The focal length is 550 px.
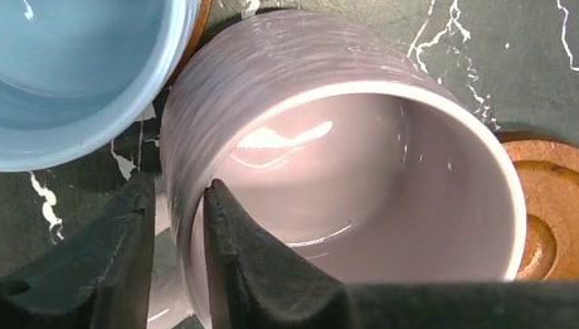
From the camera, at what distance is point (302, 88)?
12.2cm

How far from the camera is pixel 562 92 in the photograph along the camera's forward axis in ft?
0.82

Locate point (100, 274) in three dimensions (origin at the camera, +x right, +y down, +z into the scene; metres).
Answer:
(-0.028, 0.016, 0.078)

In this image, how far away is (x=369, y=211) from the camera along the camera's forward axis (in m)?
0.20

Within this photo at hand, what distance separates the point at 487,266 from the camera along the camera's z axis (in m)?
0.16

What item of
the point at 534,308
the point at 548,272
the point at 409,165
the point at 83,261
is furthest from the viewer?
the point at 548,272

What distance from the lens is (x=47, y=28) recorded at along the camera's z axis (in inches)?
7.61

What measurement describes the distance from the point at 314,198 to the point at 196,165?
8.2 cm

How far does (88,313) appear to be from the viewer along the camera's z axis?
0.205 ft

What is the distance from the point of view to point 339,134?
0.652 ft

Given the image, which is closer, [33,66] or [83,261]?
[83,261]

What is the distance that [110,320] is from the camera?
0.08m

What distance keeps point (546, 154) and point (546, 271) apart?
0.06m

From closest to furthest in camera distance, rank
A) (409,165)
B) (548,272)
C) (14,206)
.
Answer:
(409,165) < (14,206) < (548,272)

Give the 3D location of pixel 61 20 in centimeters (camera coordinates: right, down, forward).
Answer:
(-8.7, -5.5, 19.4)

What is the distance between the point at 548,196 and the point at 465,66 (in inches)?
2.61

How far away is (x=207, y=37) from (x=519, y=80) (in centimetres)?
13.1

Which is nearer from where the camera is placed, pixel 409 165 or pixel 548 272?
pixel 409 165

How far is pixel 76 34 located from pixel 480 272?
0.16m

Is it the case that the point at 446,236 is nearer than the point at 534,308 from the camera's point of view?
No

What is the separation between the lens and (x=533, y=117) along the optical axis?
25.1 cm

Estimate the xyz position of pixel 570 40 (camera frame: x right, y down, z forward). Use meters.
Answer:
(0.112, -0.051, 0.242)

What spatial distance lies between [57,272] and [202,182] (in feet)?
0.18
